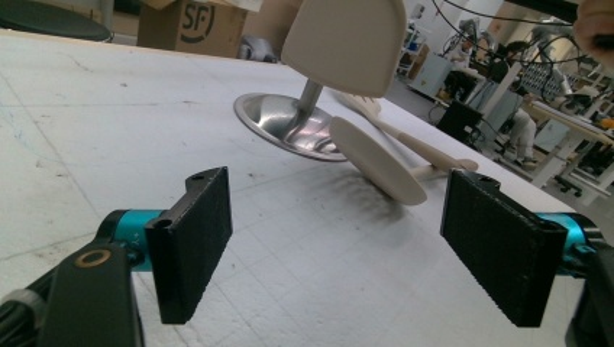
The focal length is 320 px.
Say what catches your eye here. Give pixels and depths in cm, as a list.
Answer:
- hanging spatula blade (345,44): 28.2 cm

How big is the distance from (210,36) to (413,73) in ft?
11.16

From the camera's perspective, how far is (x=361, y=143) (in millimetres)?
231

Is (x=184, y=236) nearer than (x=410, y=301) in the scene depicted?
Yes

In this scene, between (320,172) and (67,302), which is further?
(320,172)

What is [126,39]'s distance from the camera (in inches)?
83.47

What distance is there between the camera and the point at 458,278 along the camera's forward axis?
23.1 cm

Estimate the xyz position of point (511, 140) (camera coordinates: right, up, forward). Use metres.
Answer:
(2.081, 0.329, 3.174)

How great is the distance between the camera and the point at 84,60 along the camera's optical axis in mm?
296

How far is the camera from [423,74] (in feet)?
13.67

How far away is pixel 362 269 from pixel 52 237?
16.5 centimetres

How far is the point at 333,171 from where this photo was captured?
0.30m

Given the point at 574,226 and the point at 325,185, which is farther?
the point at 325,185

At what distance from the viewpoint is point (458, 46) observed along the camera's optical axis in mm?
3622

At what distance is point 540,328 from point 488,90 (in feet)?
11.44

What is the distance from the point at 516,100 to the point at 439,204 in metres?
3.20

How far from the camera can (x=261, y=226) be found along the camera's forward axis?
0.650 ft

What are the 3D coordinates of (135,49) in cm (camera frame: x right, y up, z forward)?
(-20.2, 14.5, 36.7)
